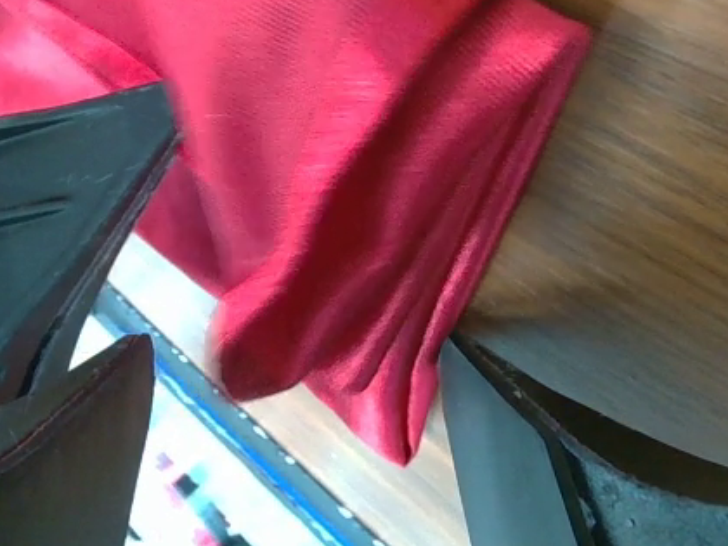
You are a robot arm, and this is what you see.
Prompt: Determine the left-right offset of the red cloth located at x=366, y=77 from the fingertips. In inches, please. Digits only. Use signs: + is right.
Response: 0.4

Prompt: Where along the depth axis is the red cloth located at x=366, y=77, counting from the camera in inches? Digits only.
Response: 3.2

